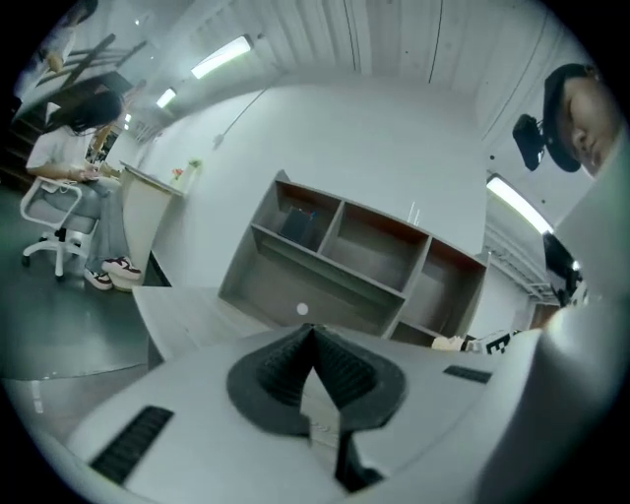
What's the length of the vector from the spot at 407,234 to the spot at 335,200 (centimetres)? Estimated: 29.0 cm.
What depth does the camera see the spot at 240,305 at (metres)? Its depth is about 0.590 m.
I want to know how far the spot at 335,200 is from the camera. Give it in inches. About 20.5 in from the camera.
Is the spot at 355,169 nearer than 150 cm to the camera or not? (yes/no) Yes.
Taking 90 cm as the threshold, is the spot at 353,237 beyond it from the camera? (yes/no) No.
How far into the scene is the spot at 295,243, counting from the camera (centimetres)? I'd say 50.6 cm.
